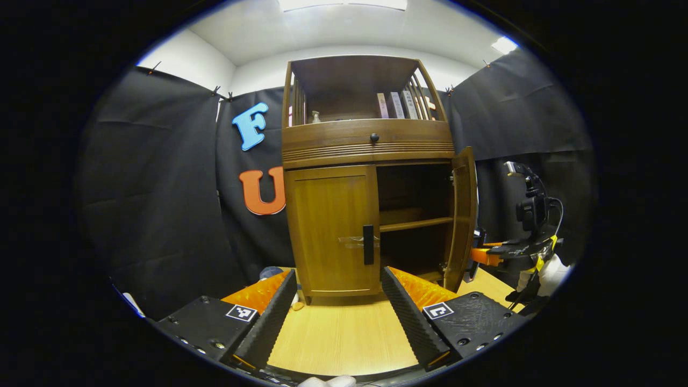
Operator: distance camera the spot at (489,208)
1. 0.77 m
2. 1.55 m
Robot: 1
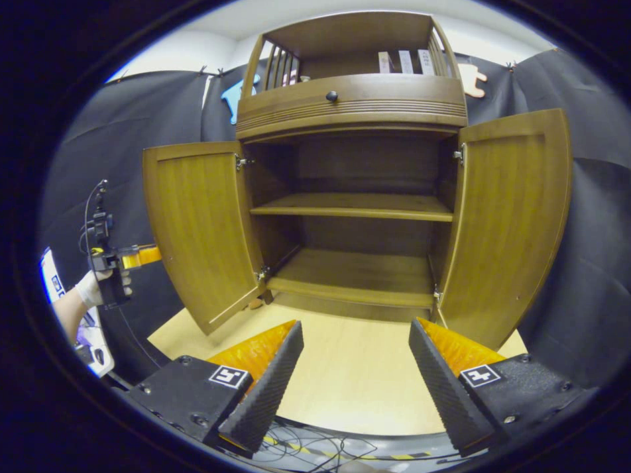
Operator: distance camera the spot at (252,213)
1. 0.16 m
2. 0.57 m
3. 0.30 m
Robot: 2
